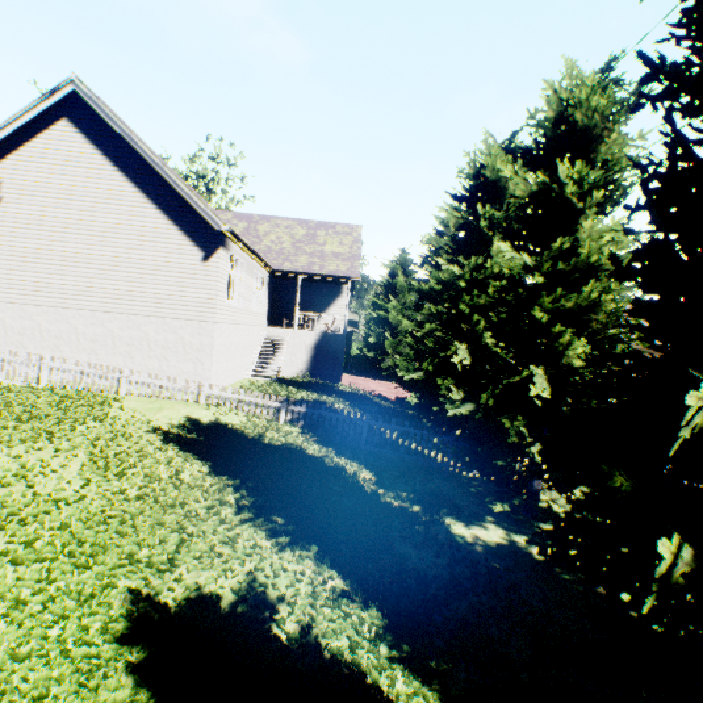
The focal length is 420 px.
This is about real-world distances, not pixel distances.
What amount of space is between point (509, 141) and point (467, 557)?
1370cm

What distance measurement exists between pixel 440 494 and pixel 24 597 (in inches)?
353

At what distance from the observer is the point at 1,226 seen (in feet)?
49.7

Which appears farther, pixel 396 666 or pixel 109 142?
pixel 109 142

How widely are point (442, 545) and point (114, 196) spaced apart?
1555 centimetres

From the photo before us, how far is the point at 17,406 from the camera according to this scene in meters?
10.6

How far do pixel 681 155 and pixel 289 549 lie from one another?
22.9 ft

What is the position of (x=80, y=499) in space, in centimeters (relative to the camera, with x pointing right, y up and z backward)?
(-418, -230, -646)

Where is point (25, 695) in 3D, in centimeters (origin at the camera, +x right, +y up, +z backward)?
(-265, -280, -335)

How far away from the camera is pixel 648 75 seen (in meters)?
4.80

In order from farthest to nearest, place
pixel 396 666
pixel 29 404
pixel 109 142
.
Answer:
pixel 109 142
pixel 29 404
pixel 396 666

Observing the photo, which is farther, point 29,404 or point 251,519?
point 29,404

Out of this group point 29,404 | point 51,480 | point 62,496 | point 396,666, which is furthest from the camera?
point 29,404

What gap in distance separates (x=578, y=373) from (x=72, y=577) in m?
8.99

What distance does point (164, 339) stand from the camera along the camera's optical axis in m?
15.5

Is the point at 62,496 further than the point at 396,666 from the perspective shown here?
Yes

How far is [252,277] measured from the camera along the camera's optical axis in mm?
21245

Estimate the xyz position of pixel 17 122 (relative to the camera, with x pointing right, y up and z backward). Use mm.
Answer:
(-11289, 7722, -14513)

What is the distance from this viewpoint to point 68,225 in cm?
1521

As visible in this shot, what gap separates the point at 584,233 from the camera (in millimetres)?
9628

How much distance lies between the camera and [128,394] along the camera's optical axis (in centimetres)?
1365

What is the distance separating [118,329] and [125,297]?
1.18m

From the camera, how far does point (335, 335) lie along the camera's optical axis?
2565cm
